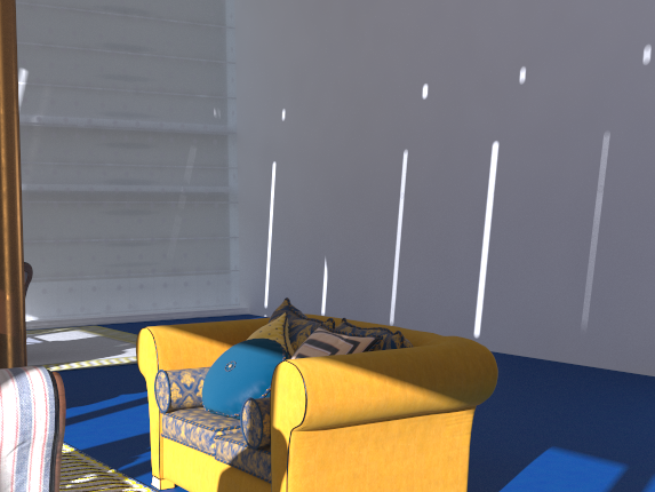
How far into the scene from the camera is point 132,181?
14.1m

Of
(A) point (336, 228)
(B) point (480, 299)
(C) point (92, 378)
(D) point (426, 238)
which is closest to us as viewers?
(C) point (92, 378)

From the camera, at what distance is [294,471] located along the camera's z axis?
4074 millimetres

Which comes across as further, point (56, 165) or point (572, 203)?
point (56, 165)

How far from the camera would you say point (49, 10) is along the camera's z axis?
13470 mm

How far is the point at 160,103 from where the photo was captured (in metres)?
14.3

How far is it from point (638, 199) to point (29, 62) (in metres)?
8.21

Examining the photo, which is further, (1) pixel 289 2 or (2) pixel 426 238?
(1) pixel 289 2

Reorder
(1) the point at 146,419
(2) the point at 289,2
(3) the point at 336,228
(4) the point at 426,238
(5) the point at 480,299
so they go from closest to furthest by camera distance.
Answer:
(1) the point at 146,419
(5) the point at 480,299
(4) the point at 426,238
(3) the point at 336,228
(2) the point at 289,2

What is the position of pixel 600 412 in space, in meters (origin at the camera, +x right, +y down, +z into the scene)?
(1.94, 1.18, 7.03)

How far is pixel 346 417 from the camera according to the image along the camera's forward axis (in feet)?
13.3

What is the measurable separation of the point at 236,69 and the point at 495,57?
5612mm

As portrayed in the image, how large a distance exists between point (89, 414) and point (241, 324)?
2307 millimetres

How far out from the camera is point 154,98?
14253 millimetres

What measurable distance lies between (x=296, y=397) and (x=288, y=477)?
1.20 ft

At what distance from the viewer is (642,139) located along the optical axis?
28.3 feet

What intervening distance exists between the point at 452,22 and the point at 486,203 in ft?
6.54

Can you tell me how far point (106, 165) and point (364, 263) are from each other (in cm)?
397

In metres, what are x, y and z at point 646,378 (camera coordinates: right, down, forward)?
(2.73, 1.13, 8.48)

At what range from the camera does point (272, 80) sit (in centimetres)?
1402

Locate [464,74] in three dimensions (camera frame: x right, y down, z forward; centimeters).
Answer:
(144, -179, 1061)

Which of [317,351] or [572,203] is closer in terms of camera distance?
[317,351]

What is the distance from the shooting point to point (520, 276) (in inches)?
392
